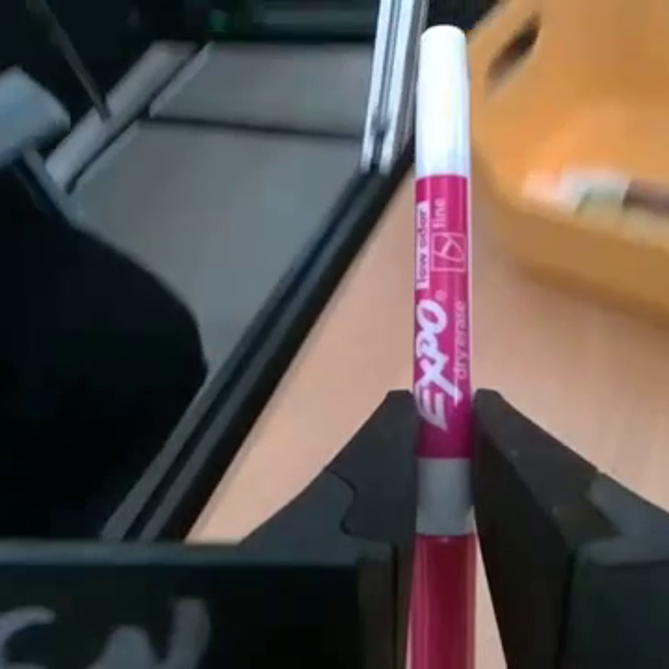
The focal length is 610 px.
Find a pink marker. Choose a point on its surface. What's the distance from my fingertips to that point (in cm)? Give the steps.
Where the fingertips would meet: at (440, 437), depth ≈ 10.9 cm
Pink marker: at (446, 545), depth ≈ 10.5 cm
Forward = object depth - fingertip depth = 10.5 - 10.9 = -0.4 cm
Right of the fingertips ≈ 0.1 cm
Down from the fingertips ≈ 1.8 cm
Straight-line distance = √(forward² + right² + down²) = √((-0.4)² + 0.1² + 1.8²) = 1.8 cm
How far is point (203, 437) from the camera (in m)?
0.242
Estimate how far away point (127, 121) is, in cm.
196.6
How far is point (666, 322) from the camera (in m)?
0.226
